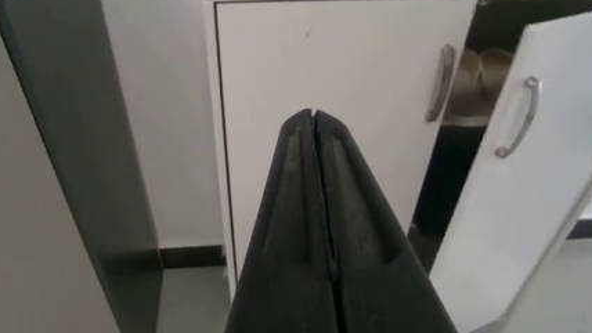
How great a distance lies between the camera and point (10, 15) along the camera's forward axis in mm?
356

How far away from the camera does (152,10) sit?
2.056ft

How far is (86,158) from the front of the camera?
1.758 ft

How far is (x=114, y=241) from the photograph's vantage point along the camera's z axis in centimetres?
64.4

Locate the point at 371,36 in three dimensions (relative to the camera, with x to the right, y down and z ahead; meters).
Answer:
(0.067, -0.117, 0.409)

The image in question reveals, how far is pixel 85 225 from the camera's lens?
527 mm

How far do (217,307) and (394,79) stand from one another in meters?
0.682

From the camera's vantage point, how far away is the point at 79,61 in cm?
51.8

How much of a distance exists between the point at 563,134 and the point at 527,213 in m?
0.132

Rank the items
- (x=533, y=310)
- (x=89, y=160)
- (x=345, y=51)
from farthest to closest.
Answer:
(x=533, y=310), (x=89, y=160), (x=345, y=51)

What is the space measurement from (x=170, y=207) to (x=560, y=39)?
2.307 feet

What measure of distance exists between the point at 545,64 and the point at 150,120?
1.867 ft

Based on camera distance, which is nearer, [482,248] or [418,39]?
[418,39]

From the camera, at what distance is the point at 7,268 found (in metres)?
0.564

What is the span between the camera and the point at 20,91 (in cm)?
39.5

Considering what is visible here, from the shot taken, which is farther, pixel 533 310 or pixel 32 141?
pixel 533 310

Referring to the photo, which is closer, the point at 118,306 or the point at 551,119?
the point at 551,119

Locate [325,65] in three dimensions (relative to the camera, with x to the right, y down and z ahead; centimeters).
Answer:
(2.7, -9.3, 42.1)

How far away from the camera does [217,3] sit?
0.366m

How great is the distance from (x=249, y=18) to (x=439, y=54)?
0.602ft

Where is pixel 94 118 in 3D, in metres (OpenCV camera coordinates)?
(-0.255, -0.062, 0.568)

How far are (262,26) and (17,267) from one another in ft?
1.444

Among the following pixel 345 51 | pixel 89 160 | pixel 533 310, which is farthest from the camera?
pixel 533 310
